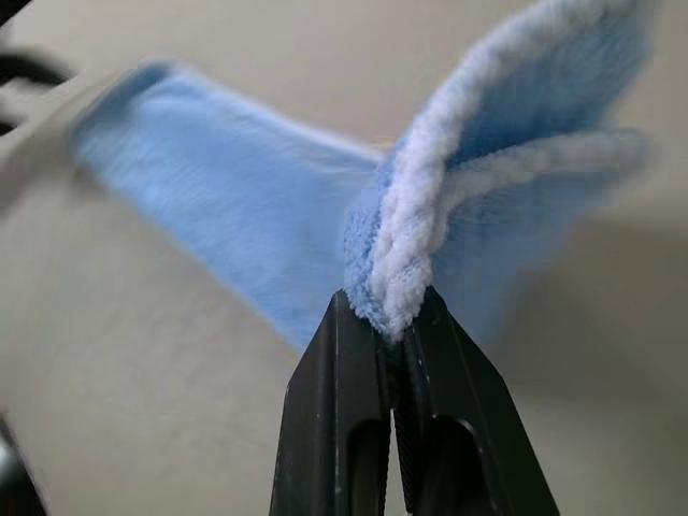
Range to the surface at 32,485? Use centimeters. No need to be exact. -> Its depth is about 21 cm.
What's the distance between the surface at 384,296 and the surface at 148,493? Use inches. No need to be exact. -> Around 7 in, point to point.
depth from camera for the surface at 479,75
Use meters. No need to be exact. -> Maybe 0.07 m.
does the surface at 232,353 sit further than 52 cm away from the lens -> nope
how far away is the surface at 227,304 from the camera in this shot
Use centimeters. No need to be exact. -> Somewhere near 23 cm.
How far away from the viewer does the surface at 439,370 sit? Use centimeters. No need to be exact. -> The surface at 439,370 sits about 6 cm away.
